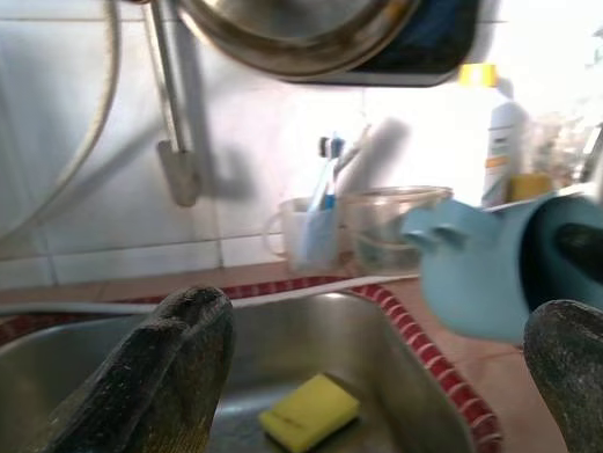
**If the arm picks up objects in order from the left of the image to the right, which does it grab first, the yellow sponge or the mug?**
the yellow sponge

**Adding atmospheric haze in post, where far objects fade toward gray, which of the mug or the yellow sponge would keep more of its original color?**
the mug

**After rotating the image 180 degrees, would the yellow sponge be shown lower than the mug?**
no

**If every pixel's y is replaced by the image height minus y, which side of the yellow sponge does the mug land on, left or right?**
right

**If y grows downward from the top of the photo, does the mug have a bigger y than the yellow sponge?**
no

